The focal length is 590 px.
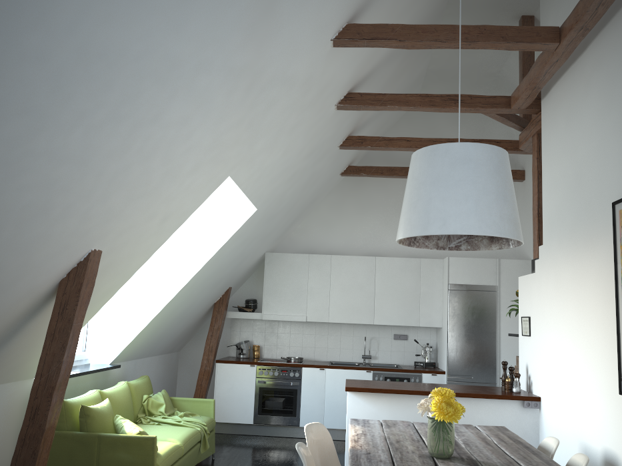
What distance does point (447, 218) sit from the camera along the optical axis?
3.03 metres

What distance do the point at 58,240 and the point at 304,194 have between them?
4.32 metres

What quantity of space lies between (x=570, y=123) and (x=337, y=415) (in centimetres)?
455

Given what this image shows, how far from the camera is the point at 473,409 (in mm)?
5136

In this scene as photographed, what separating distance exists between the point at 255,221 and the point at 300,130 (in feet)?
4.72

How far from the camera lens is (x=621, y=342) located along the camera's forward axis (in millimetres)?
3550

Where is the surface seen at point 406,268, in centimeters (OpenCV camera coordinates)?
(128, 48, 791)

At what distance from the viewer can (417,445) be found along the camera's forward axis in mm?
3474

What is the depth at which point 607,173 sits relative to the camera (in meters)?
3.88

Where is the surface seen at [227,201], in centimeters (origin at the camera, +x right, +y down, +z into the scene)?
(-81, -31, 574)

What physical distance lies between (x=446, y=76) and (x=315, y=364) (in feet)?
13.7

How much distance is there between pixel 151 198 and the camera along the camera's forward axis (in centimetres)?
382

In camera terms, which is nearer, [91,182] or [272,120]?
[91,182]

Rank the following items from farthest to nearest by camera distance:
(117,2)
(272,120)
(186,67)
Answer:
1. (272,120)
2. (186,67)
3. (117,2)

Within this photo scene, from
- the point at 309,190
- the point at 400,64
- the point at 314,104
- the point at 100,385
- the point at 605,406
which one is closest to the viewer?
the point at 605,406

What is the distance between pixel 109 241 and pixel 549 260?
11.5ft

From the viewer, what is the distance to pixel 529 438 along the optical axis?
507cm

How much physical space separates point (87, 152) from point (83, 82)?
0.49 metres

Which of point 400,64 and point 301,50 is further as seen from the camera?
point 400,64

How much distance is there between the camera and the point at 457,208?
9.92ft

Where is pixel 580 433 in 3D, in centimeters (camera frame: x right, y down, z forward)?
(191, 143, 419)

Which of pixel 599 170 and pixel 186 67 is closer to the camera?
pixel 186 67

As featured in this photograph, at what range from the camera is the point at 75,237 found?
340cm
